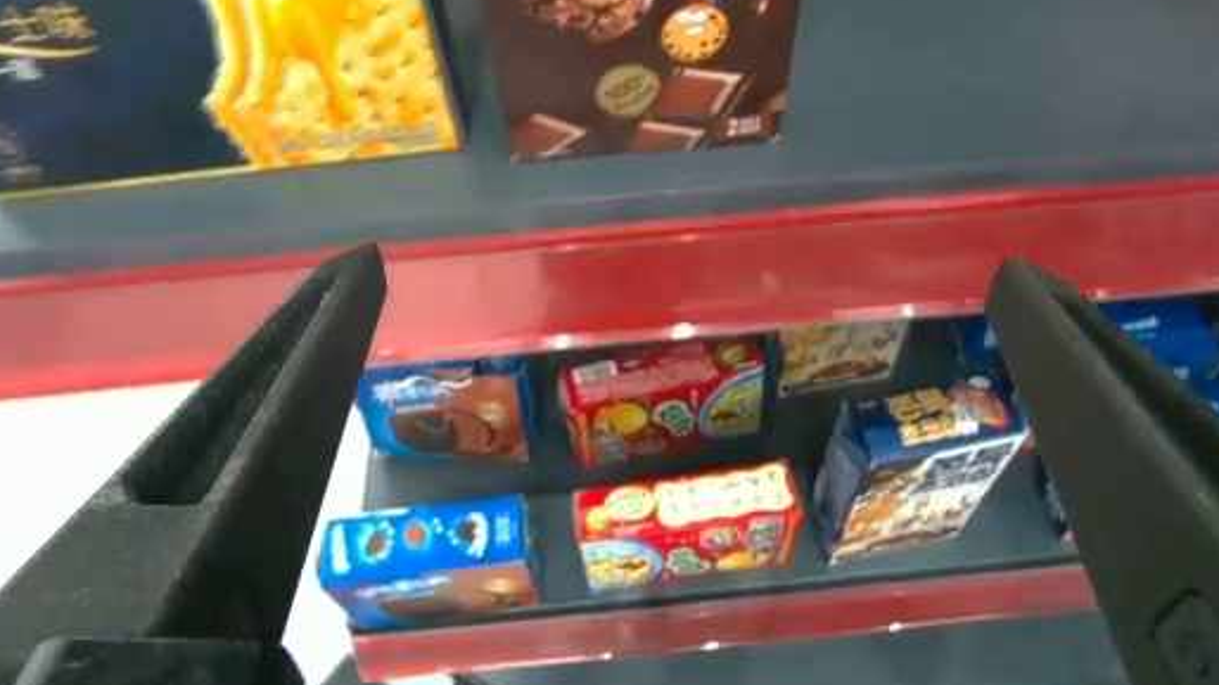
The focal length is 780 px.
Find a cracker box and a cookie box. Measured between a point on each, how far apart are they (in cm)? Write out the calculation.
Cracker box: pixel (126, 36), depth ≈ 22.5 cm
Cookie box: pixel (425, 562), depth ≈ 51.3 cm
Gap across the image ≈ 24.4 cm
Depth gap = 51.3 - 22.5 = 28.8 cm
Distance = √(gap across the image² + depth gap²) = √(24.4² + 28.8²) = 37.7 cm
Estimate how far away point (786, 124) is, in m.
0.28
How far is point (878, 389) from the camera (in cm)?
67.7
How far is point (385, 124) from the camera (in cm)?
26.2
